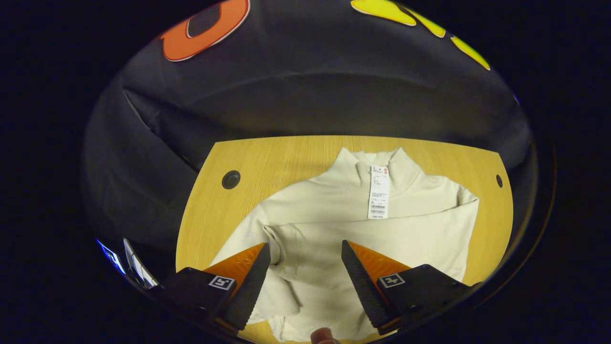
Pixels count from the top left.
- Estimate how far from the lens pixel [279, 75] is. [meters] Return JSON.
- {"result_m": 0.245}
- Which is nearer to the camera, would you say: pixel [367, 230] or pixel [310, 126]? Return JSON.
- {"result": "pixel [367, 230]"}
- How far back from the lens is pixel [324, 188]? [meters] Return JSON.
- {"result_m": 0.303}
